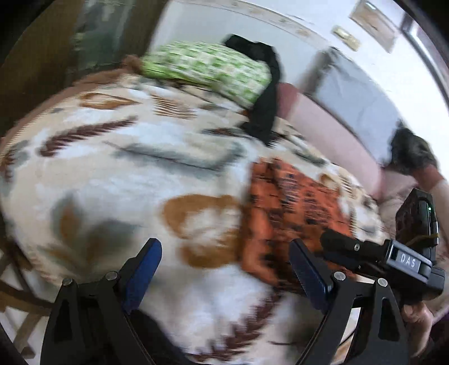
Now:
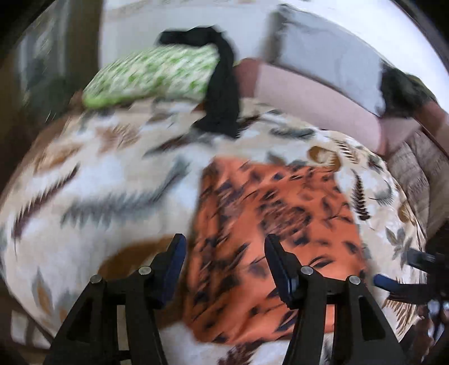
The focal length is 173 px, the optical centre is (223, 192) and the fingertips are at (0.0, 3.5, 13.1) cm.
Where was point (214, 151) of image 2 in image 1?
[258, 150]
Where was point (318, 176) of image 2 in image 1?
[332, 196]
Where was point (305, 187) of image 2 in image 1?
[327, 199]
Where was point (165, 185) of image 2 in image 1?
[225, 160]
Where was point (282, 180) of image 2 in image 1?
[314, 189]
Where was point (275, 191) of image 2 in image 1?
[312, 193]
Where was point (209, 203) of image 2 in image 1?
[267, 185]
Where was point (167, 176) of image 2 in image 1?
[228, 154]
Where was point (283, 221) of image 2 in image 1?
[317, 213]
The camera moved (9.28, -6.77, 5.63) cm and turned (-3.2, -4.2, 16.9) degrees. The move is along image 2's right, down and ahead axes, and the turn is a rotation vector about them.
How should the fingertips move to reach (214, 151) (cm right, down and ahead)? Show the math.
Match in image 1: (258, 150)
Lens distortion: small
With the camera's turn undone = (258, 150) rotated by (3.2, 4.2, -16.9) degrees = (256, 128)
Shift in x = 256 − 214 = 42 px
Pixels from centre = 256 − 223 = 33 px
Depth = (focal length × move right − pixels from centre × move ahead) ÷ shift = (173 × 9.28 − 33 × 5.63) ÷ 42 = (1605.44 − 185.79) ÷ 42 = 1419.65 ÷ 42 = 33.8 cm
Right of the camera ≈ -1.9 cm
Down from the camera ≈ -8.2 cm
From the fingertips = (right, down, depth) − fingertips = (-1.9, -8.2, 33.8) − (0.0, 3.5, 13.1) = (-1.9, -11.7, 20.7) cm
Between the fingers? no
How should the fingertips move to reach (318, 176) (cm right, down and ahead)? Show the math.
Match in image 1: (332, 196)
Lens distortion: too large to triangulate
Estimated depth ≈ 27.0 cm
Right of the camera ≈ 16.6 cm
Down from the camera ≈ -2.9 cm
From the fingertips = (right, down, depth) − fingertips = (16.6, -2.9, 27.0) − (0.0, 3.5, 13.1) = (16.6, -6.4, 13.9) cm
Between the fingers? no
